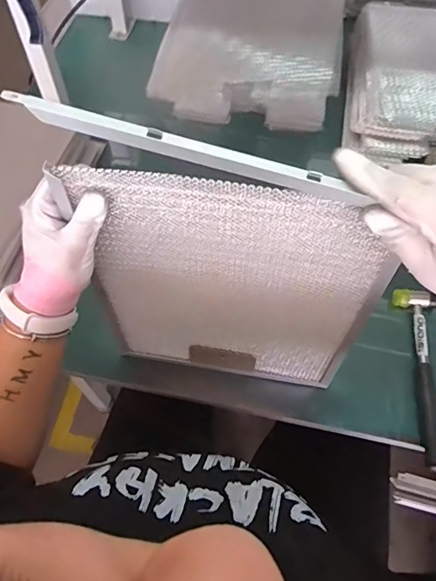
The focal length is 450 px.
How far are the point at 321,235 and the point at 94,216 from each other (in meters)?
0.180

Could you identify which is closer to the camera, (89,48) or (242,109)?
(242,109)

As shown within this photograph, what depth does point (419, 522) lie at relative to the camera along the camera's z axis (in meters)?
1.078

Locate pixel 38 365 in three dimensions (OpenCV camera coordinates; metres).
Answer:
(-0.170, 0.071, 0.426)

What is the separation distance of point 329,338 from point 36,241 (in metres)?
0.309

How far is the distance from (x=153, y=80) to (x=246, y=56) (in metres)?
0.152

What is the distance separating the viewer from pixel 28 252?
15.10 inches

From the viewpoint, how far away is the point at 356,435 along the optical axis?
58.5cm

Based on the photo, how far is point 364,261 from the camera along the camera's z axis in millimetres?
375

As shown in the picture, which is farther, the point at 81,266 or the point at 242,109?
the point at 242,109

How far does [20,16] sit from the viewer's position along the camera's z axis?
0.631 metres

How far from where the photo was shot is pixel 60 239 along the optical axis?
0.368 meters

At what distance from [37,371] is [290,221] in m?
0.273

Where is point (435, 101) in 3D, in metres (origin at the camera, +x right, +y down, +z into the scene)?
(0.342, -0.297, 0.709)

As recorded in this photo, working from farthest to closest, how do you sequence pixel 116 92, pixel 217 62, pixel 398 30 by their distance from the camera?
pixel 116 92
pixel 398 30
pixel 217 62

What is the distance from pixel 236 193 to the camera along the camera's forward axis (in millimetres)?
340

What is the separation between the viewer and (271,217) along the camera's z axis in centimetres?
35.3

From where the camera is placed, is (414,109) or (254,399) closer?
(254,399)

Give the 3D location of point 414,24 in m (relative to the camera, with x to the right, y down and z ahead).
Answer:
(0.362, -0.491, 0.833)

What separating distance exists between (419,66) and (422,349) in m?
0.510

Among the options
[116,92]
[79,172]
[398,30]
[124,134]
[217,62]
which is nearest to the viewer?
[124,134]

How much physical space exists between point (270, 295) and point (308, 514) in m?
0.194

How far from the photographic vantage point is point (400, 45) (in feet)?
2.672
